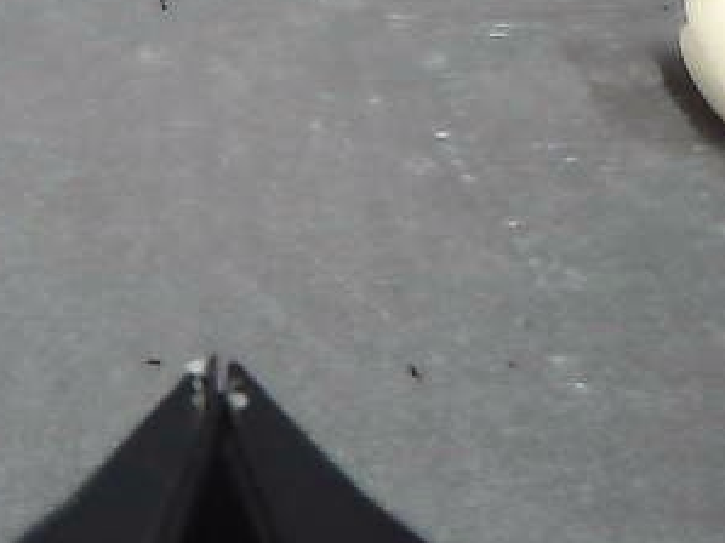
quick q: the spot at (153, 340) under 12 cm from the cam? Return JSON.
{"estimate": false}
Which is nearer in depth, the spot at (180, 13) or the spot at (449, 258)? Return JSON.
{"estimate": "spot at (449, 258)"}
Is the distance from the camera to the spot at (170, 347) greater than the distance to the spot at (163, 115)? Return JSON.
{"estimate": false}
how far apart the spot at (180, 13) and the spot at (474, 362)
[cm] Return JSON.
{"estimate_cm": 24}
